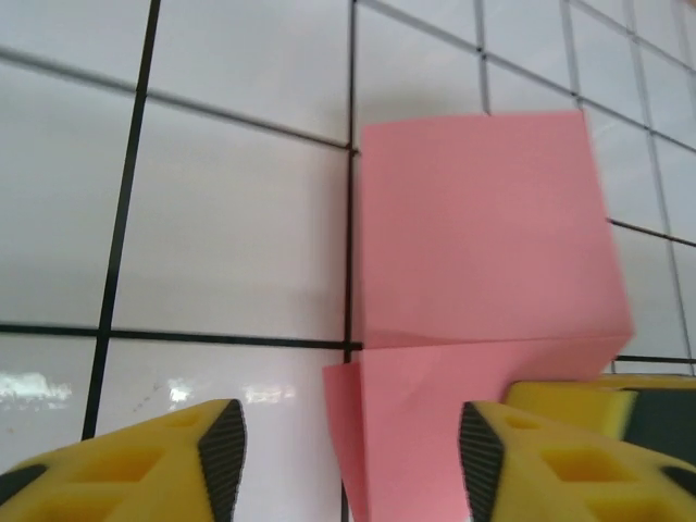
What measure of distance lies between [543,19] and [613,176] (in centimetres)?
13.6

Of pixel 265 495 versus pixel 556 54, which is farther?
pixel 556 54

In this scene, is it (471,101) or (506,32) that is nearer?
(471,101)

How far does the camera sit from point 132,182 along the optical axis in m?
0.170

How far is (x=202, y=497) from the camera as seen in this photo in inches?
2.81

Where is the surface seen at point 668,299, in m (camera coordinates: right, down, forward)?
(0.254, 0.028, 0.335)

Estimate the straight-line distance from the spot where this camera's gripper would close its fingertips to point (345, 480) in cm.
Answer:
10.5

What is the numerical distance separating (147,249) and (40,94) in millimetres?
71

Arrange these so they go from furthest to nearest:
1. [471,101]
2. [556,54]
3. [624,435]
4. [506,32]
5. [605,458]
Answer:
[556,54] → [506,32] → [471,101] → [624,435] → [605,458]

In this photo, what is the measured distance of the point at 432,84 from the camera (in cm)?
26.2

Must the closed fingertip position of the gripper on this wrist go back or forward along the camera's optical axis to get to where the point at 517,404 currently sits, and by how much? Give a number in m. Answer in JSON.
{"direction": "forward", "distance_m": 0.059}

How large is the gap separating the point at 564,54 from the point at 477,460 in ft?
1.188

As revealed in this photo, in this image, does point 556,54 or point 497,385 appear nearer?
point 497,385

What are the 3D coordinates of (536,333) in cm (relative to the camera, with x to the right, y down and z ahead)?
(7.4, 2.7, 16.7)

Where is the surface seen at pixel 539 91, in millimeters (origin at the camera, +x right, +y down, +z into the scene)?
(142, -126, 313)

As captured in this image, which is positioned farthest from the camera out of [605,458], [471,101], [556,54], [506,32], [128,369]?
[556,54]

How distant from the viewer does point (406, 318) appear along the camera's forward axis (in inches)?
6.72

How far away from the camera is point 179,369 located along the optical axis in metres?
0.164

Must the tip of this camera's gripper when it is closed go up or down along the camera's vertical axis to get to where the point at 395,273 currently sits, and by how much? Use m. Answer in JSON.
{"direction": "up", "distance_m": 0.030}

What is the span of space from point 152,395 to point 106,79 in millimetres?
128

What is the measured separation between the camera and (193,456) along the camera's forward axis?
2.66 inches

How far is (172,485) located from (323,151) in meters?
0.178

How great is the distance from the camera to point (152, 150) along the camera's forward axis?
0.580ft

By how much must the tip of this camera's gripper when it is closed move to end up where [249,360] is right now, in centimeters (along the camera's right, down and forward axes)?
(-4.1, 0.6, 8.3)

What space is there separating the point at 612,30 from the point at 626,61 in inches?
1.19

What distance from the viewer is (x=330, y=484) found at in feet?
0.594

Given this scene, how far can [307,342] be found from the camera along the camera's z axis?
0.624 feet
